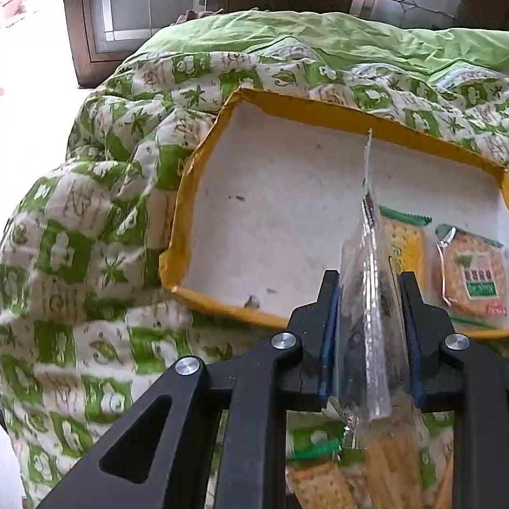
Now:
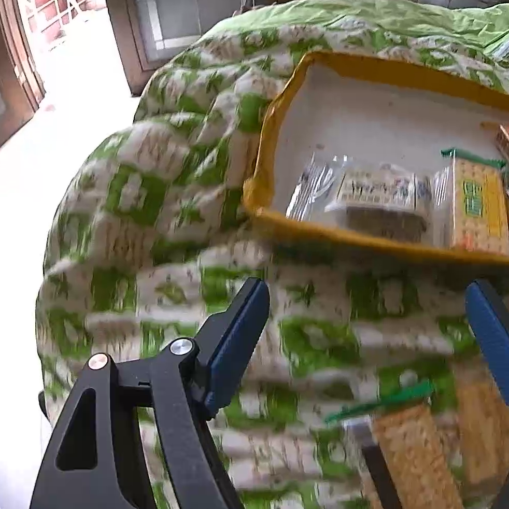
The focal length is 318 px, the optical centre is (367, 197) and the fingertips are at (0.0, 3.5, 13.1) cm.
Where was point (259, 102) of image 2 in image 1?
[180, 153]
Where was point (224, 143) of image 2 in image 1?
[143, 202]
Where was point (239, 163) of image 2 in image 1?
[158, 222]
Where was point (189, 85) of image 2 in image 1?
[116, 121]
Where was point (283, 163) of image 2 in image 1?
[201, 222]
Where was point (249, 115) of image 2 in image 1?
[167, 170]
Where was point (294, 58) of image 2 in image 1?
[223, 93]
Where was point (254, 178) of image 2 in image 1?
[170, 248]
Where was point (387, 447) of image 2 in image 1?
[302, 496]
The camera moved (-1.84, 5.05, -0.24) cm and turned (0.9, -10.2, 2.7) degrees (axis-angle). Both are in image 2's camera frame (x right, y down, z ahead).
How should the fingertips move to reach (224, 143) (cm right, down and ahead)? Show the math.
In image 1: (143, 202)
Lens distortion: too large to triangulate
Depth by eye ≈ 20.5 cm
Right of the camera ≈ -10.0 cm
Down from the camera ≈ -3.8 cm
From the fingertips = (right, down, depth) - fingertips = (-10.0, -3.8, 20.5) - (0.0, 3.5, 13.1) = (-10.0, -7.3, 7.4) cm
Would the fingertips close on that exact spot? no
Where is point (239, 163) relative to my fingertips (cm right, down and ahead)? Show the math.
In image 1: (158, 222)
Lens distortion: too large to triangulate
Depth by eye ≈ 20.7 cm
Right of the camera ≈ -8.9 cm
Down from the camera ≈ -2.3 cm
From the fingertips = (right, down, depth) - fingertips = (-8.9, -2.3, 20.7) - (0.0, 3.5, 13.1) = (-8.9, -5.8, 7.6) cm
Would the fingertips close on that exact spot? no
